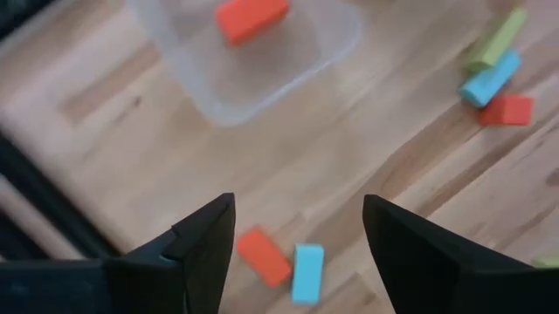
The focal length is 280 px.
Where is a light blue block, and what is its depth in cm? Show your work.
Location: (484, 84)
Endpoints: (469, 100), (517, 52)
Span in pixels = √((517 − 469)² + (100 − 52)²) = 68 px
Real span ≈ 6.8 cm
Depth = focal length × real span ÷ span in pixels = 280 × 6.8 ÷ 68 = 28.0 cm
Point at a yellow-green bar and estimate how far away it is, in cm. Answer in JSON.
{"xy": [493, 43], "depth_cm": 28.0}
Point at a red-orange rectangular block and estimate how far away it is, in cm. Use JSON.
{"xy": [245, 17], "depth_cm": 24.4}
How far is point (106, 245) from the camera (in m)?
0.285
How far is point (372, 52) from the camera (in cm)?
29.5
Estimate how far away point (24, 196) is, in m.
0.271
